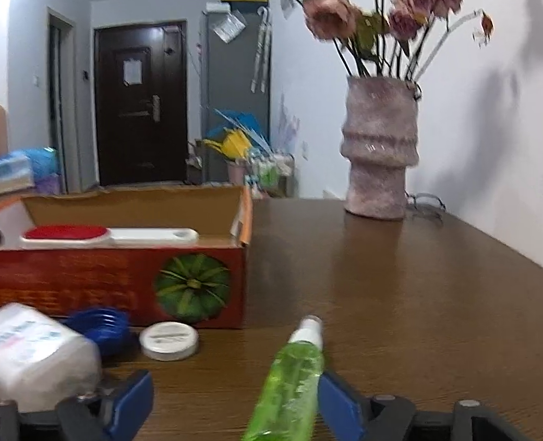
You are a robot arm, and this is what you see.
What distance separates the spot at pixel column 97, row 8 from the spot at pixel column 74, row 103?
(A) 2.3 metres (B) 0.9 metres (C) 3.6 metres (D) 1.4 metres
D
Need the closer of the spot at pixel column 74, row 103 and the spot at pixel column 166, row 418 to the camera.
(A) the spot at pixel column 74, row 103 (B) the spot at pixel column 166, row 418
B
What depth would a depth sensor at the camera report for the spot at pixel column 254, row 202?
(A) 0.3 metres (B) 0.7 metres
B
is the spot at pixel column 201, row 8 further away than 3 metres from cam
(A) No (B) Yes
B
